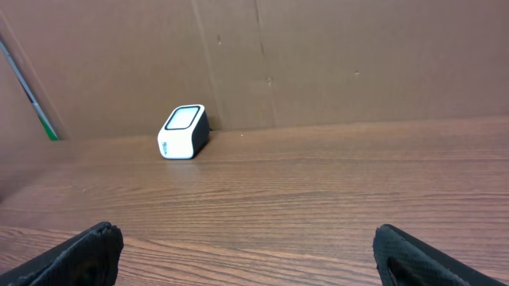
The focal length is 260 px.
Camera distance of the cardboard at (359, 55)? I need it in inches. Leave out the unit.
20.9
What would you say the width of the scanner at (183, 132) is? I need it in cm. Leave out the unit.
11.9
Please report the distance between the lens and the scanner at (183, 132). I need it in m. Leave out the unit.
0.567
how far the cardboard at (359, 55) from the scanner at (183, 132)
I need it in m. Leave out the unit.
0.406
